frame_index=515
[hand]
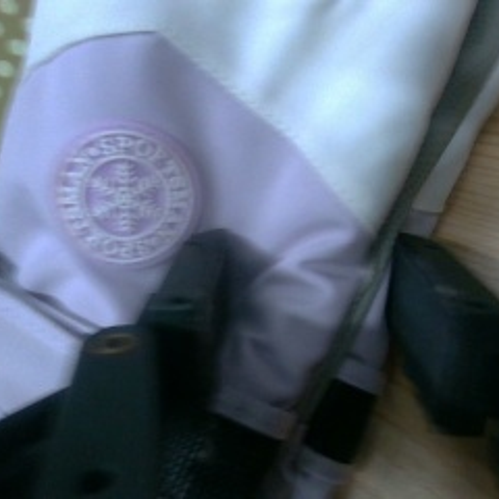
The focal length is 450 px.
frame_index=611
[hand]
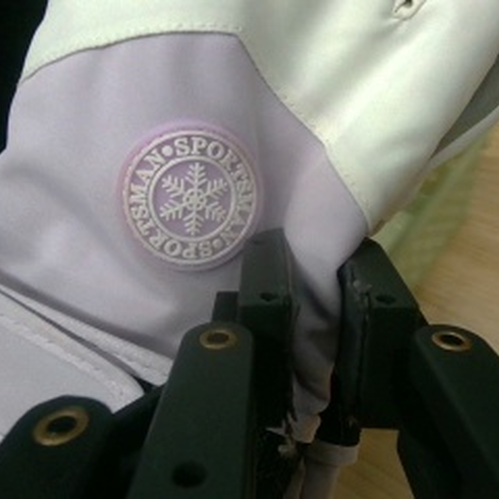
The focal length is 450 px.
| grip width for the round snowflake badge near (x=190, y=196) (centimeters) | 2.7 |
